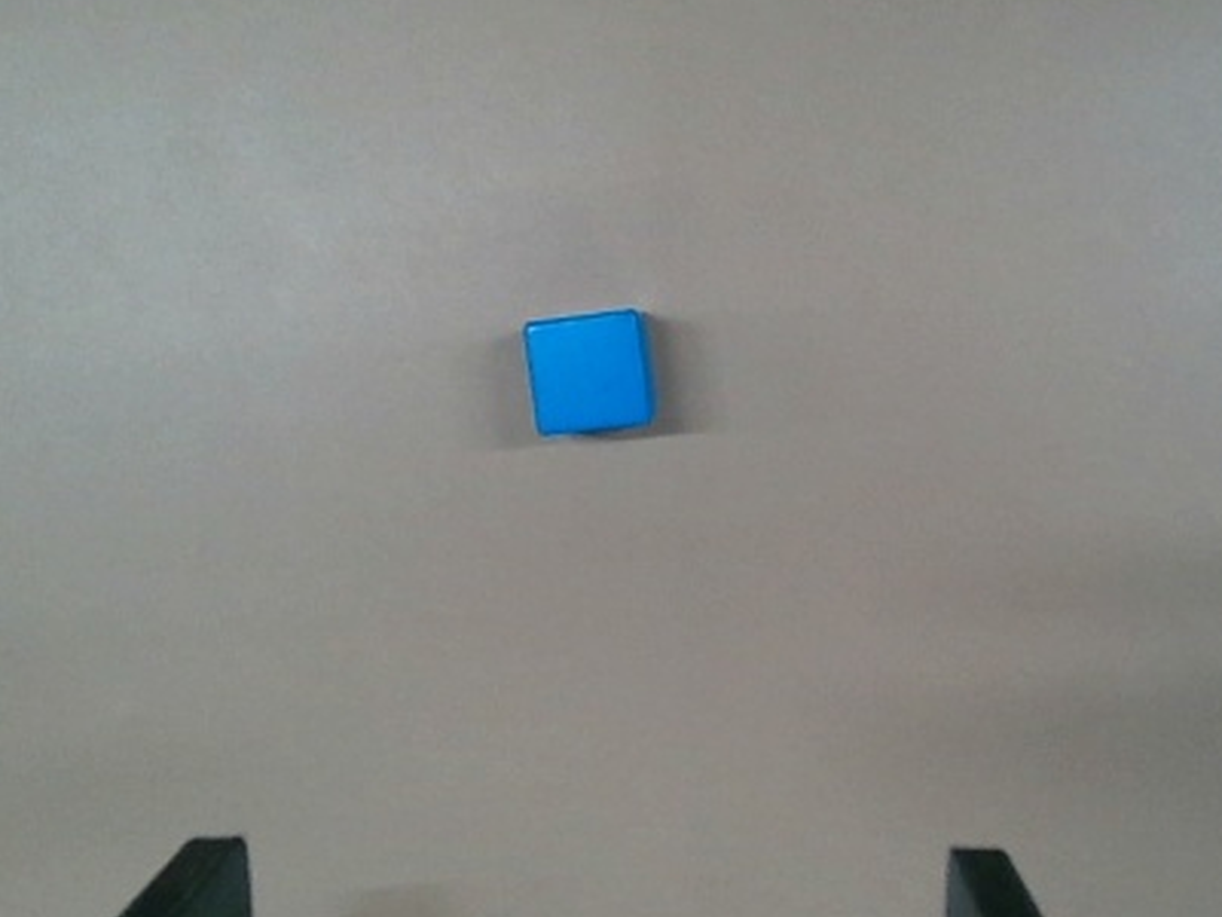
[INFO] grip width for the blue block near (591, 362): 5 centimetres
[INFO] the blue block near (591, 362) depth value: 51 centimetres
